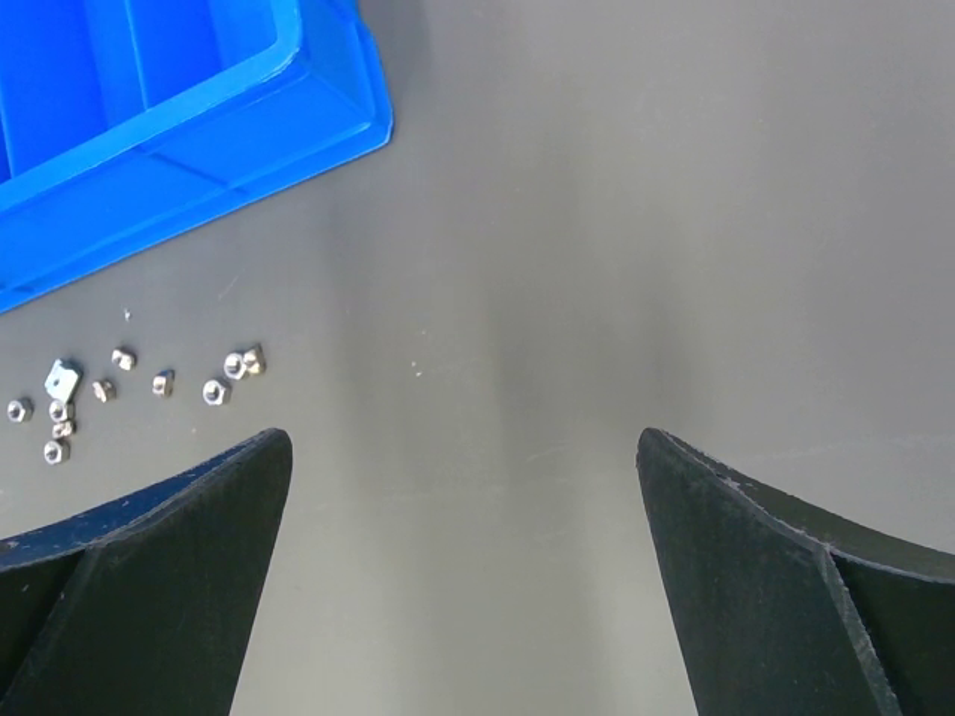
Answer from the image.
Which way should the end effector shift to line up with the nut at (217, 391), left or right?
Left.

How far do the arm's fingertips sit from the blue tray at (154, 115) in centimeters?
The gap is 17.2 cm.

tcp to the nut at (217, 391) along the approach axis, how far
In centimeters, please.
Around 10.4 cm to go.

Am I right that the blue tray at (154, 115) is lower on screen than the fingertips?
No.

